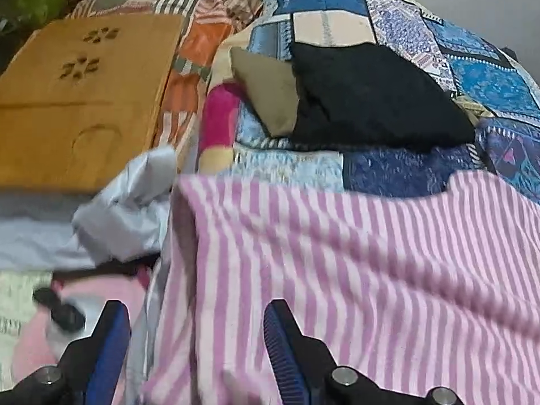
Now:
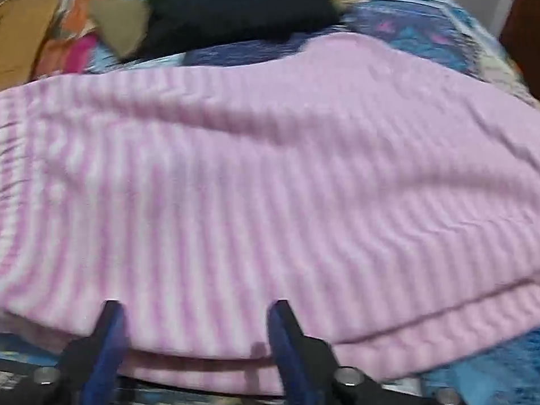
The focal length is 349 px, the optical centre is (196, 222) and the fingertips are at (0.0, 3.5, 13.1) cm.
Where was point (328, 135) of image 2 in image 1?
[467, 290]
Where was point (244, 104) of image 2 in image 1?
[409, 252]
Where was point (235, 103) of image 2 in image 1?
[401, 250]
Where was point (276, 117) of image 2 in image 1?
[432, 269]
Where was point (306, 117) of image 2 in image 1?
[454, 272]
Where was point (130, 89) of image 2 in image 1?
[317, 217]
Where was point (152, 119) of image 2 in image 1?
[338, 255]
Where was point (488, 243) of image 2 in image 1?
out of view
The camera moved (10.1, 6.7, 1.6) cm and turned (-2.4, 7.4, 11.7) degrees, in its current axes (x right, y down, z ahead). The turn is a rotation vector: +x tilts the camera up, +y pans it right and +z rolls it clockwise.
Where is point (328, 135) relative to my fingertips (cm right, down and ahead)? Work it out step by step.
In image 1: (467, 290)
Lens distortion: too large to triangulate
Depth ≈ 19.9 cm
Right of the camera ≈ 8.2 cm
Down from the camera ≈ -5.4 cm
From the fingertips = (right, down, depth) − fingertips = (8.2, -5.4, 19.9) − (0.0, 3.5, 13.1) = (8.2, -8.9, 6.8) cm
Between the fingers? no
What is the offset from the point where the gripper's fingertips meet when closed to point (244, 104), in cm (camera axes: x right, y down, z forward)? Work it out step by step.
In image 1: (409, 252)
Lens distortion: too large to triangulate
Depth ≈ 20.8 cm
Right of the camera ≈ 3.0 cm
Down from the camera ≈ -7.4 cm
From the fingertips = (right, down, depth) − fingertips = (3.0, -7.4, 20.8) − (0.0, 3.5, 13.1) = (3.0, -10.9, 7.7) cm
Between the fingers? no
